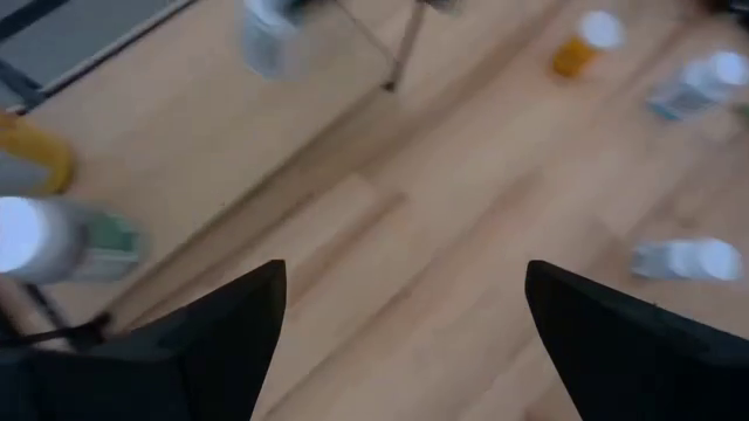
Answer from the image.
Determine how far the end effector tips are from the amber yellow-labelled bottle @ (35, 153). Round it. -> 14 in
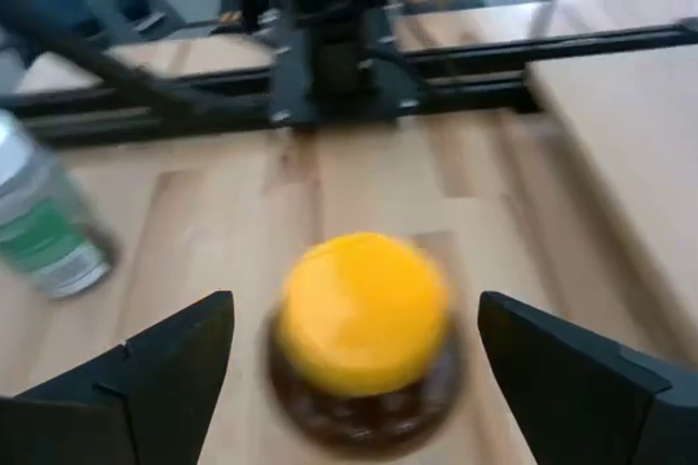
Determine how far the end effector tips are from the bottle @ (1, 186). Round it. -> 8 in
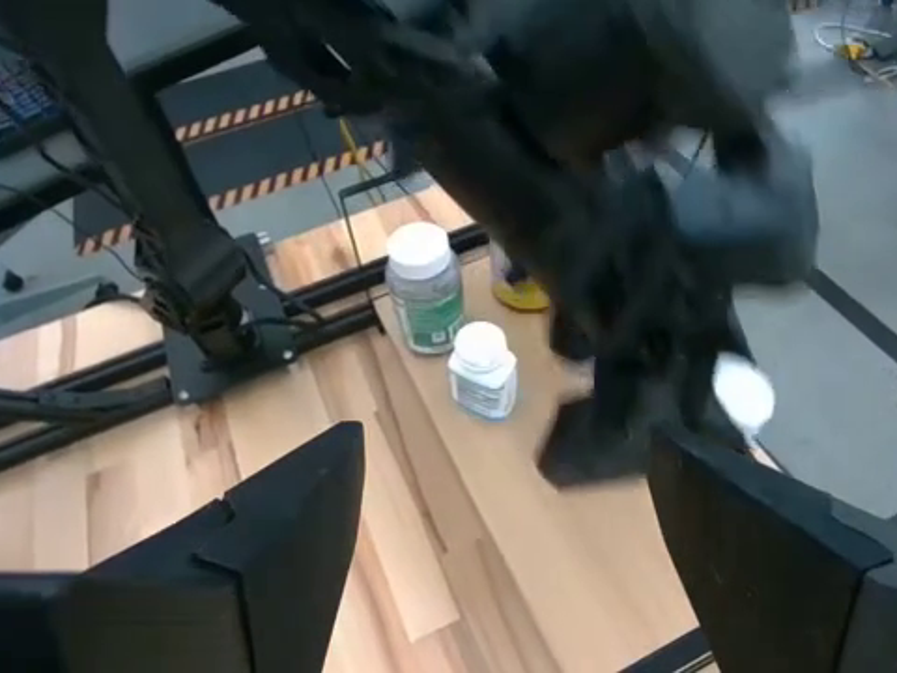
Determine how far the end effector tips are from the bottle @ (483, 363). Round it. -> 14 in
